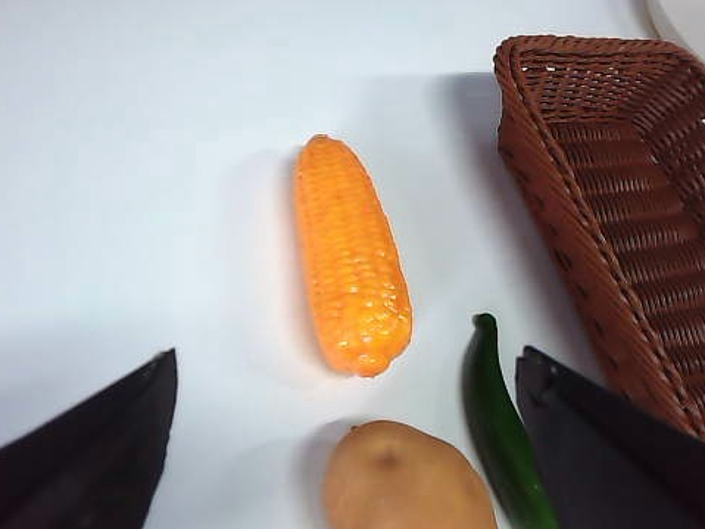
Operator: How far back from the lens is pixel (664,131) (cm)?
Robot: I'd estimate 46.5 cm.
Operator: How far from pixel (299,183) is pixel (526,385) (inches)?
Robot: Roughly 9.6 in.
